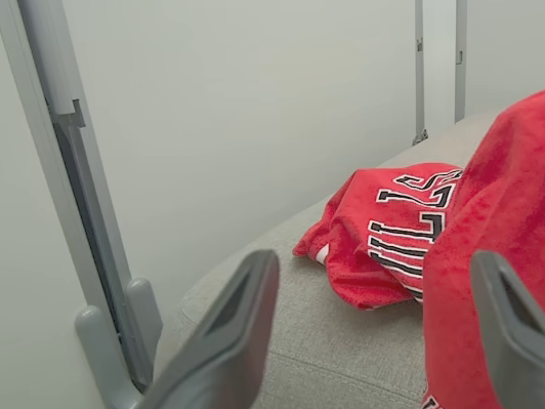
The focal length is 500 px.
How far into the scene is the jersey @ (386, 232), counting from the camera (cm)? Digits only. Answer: 38.3
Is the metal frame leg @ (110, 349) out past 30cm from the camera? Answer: Yes.
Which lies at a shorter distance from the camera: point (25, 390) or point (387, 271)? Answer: point (387, 271)
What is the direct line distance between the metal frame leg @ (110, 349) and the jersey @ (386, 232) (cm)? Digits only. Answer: 52.8
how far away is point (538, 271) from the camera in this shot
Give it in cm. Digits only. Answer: 15.2
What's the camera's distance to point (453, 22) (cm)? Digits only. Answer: 123.0
